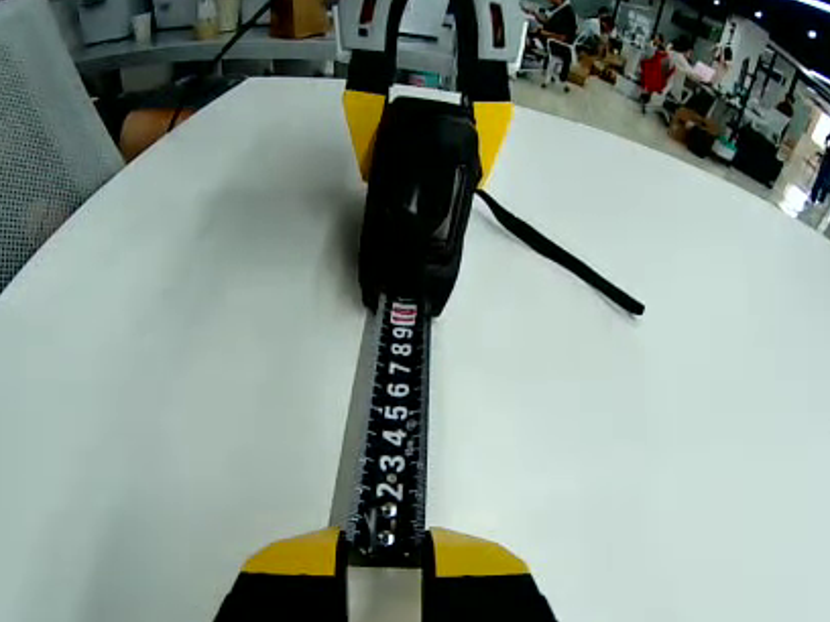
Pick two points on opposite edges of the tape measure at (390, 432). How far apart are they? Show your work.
Physical size ≈ 2.1 cm
Edge pixels: (365, 430), (425, 435)
Size in the image = √((425 - 365)² + (435 - 430)²) = 60 px
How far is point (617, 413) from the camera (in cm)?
18.1
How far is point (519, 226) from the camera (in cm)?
26.3
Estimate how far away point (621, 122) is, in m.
3.36
